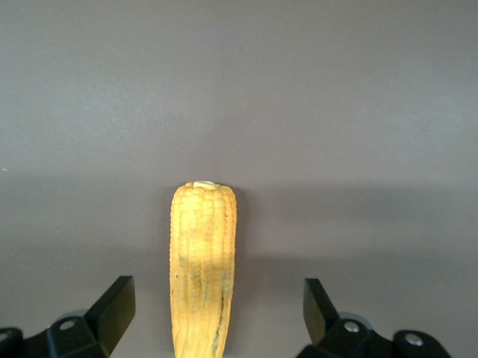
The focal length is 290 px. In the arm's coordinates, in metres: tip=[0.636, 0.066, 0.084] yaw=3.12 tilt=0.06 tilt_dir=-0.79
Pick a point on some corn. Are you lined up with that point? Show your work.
Corn: at (203, 208)
Spot straight below the gripper: (228, 256)
Error right in the picture ≈ -0.017 m
Error up in the picture ≈ 0.037 m
Picture right, in the arm's axes = (cos(yaw), sin(yaw)) = (cos(3.12), sin(3.12)) = (-1.000, 0.022)
Picture up, in the arm's axes = (-sin(yaw), cos(yaw)) = (-0.022, -1.000)
Move = error right * picture right + error up * picture up = -0.017 * (-1.000, 0.022) + 0.037 * (-0.022, -1.000) = (0.016, -0.037) m
New position = tip + move = (0.636, 0.066) + (0.016, -0.037) = (0.652, 0.029) m
Length of the move = sqrt(0.016^2 + (-0.037)^2) = 0.040 m
Lined up (within 0.02 m)? 0.040 >= 0.02, so no
